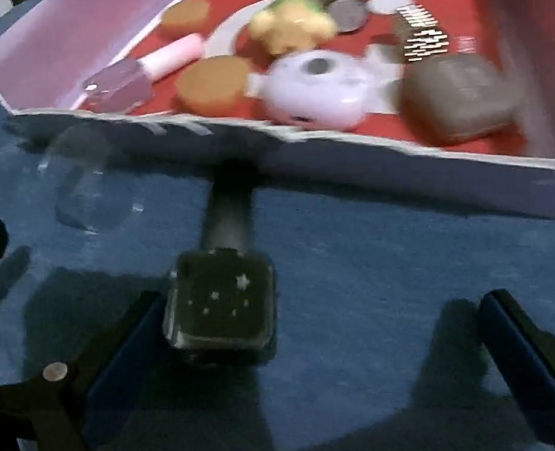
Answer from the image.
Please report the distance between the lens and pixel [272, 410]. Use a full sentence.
The depth of pixel [272, 410] is 10.9 cm.
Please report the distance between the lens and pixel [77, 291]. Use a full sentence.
The depth of pixel [77, 291] is 14.1 cm.
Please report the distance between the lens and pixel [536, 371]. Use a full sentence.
The depth of pixel [536, 371] is 6.7 cm.
